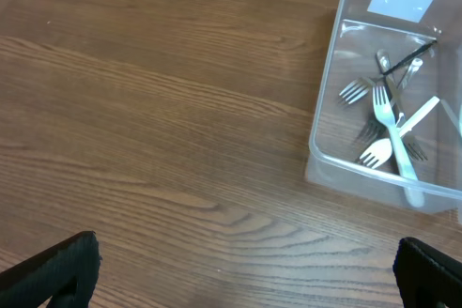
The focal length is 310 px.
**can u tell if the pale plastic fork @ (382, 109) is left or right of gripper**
Right.

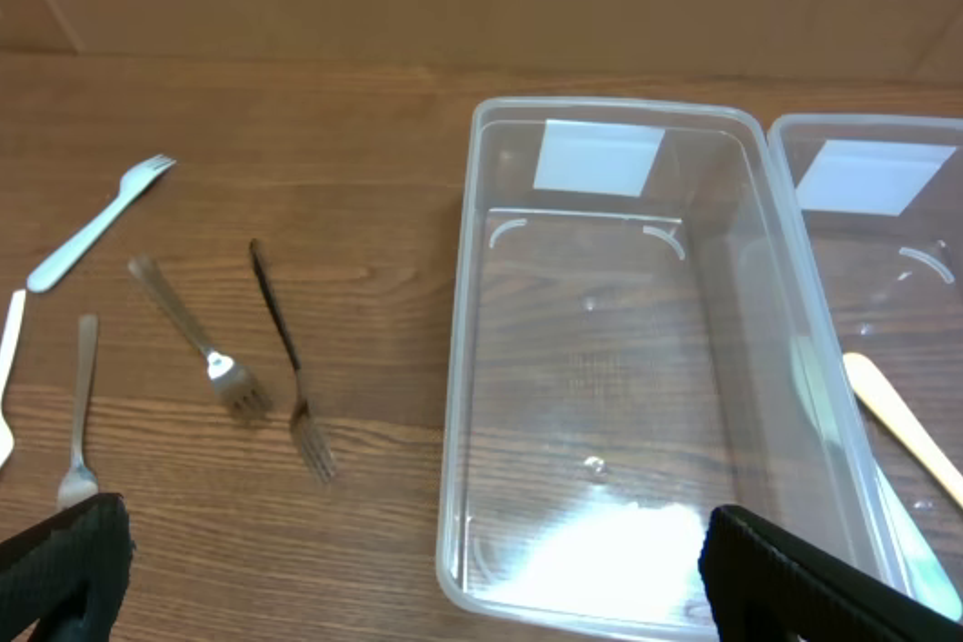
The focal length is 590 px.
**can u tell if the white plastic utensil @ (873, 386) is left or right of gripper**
Right.

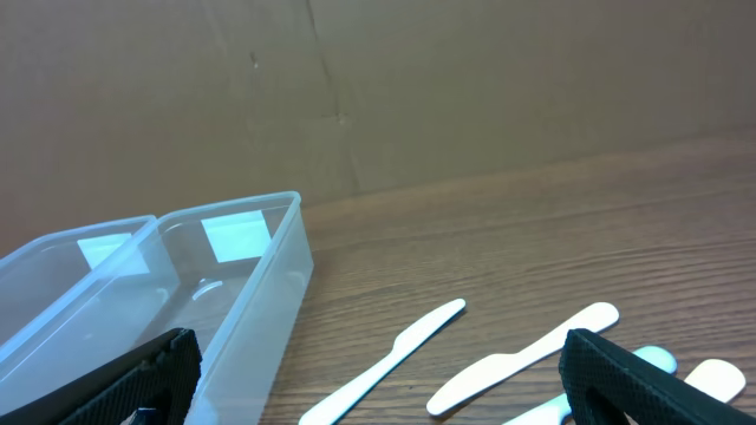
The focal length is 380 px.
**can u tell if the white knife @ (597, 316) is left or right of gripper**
Right.

